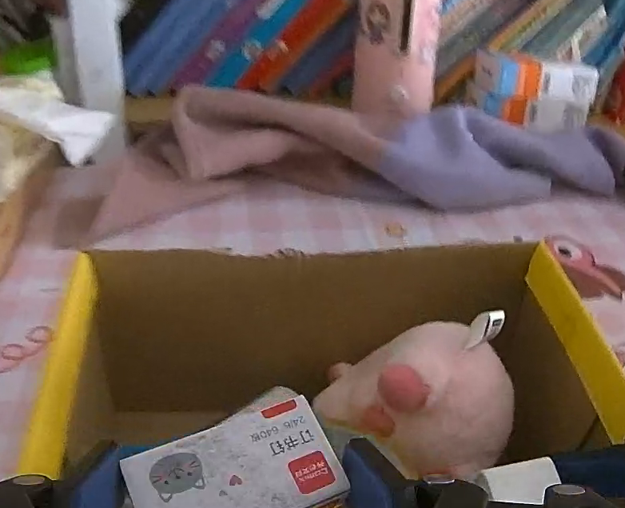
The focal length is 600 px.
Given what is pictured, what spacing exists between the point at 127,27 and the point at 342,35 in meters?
0.235

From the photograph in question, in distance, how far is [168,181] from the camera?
493 millimetres

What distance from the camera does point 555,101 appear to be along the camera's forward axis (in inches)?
24.71

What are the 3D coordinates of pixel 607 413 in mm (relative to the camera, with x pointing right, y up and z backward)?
(127, -64, -224)

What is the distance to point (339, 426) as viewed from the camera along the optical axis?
25.3 cm

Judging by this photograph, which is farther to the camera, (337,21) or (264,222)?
(337,21)

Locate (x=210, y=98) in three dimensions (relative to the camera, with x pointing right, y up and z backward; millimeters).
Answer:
(-91, 143, -530)

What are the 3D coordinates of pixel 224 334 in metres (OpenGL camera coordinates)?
(-0.044, -0.041, -0.296)

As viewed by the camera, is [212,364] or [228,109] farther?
[228,109]

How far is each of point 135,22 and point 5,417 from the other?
0.459 m

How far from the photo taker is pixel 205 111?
1.719ft

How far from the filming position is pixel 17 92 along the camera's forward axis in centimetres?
42.0

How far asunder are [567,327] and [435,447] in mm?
85

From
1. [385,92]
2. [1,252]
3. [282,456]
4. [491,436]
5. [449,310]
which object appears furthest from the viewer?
[385,92]

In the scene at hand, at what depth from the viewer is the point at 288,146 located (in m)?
0.527

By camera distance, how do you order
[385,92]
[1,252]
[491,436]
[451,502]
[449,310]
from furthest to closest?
[385,92] → [1,252] → [449,310] → [491,436] → [451,502]

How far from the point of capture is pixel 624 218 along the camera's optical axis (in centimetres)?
57.3

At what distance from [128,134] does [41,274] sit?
0.211 m

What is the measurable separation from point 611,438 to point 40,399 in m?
0.226

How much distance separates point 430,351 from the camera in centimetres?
25.1

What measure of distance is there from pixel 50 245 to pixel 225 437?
1.248ft

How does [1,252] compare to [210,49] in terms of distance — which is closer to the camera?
[1,252]

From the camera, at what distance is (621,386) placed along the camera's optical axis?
22.0 cm
